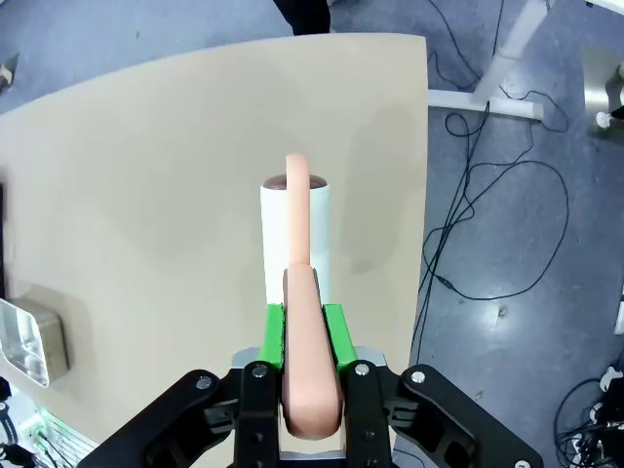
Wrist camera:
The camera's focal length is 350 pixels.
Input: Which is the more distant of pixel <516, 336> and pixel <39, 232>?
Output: pixel <516, 336>
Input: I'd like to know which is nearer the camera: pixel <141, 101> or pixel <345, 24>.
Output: pixel <141, 101>
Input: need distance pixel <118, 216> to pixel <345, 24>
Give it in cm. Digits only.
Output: 121.2
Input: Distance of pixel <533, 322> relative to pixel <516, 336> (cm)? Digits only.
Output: 8.7
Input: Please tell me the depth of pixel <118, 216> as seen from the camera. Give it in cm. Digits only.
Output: 41.1
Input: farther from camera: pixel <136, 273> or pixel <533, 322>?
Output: pixel <533, 322>
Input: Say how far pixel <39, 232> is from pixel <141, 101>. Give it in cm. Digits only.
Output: 29.5
